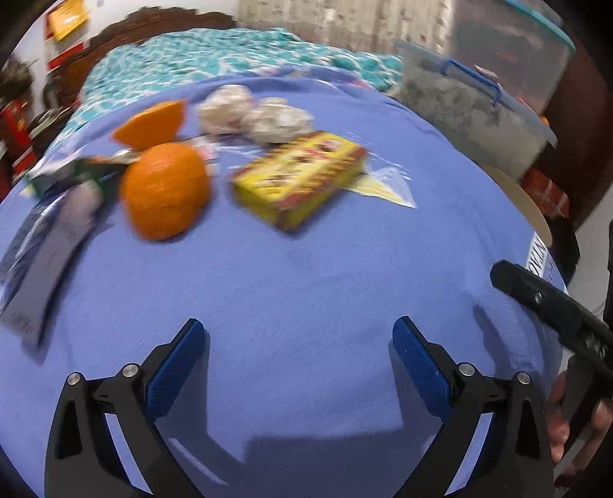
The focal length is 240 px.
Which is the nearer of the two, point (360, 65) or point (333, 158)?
point (333, 158)

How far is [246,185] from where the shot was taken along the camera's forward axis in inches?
5.77

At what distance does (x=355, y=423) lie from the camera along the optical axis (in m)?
0.093

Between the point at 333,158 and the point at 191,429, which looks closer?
the point at 191,429

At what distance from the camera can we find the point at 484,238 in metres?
0.185

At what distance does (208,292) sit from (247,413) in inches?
2.70

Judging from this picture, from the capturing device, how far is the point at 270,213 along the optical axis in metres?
0.149

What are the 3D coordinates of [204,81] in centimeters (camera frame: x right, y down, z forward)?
(-20.3, -37.2, 36.3)

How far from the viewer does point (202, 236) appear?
0.482 ft

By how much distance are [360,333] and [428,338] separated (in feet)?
0.150

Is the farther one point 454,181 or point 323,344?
point 454,181

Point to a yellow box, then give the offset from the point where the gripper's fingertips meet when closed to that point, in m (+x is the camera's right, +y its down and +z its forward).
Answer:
(302, 176), offset (0.001, -0.091, 0.026)

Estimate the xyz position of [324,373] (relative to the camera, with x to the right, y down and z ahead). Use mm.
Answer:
(12, 58, 107)

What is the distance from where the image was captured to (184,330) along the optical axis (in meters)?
0.094

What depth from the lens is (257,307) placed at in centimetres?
12.4

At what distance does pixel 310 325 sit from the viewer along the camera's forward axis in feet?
0.397

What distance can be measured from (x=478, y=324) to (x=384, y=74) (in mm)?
820

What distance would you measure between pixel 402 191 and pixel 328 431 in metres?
0.203
